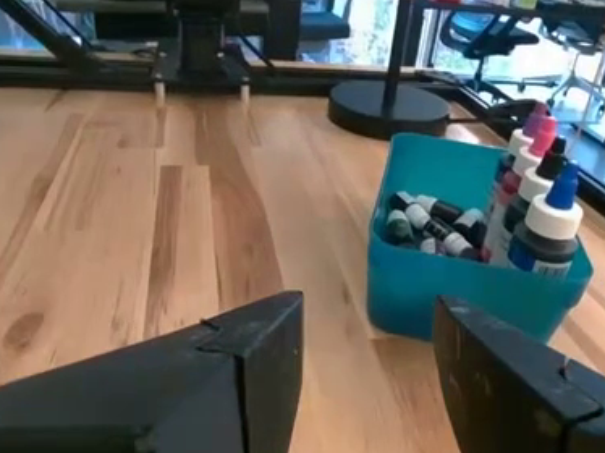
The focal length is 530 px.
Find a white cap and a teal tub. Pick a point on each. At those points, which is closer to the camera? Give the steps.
White cap: at (554, 222), depth ≈ 27.8 cm
Teal tub: at (439, 167), depth ≈ 44.9 cm
Depths: 27.8 < 44.9
Answer: white cap
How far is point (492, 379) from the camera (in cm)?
7.7
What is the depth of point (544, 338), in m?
0.305
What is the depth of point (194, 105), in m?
0.642
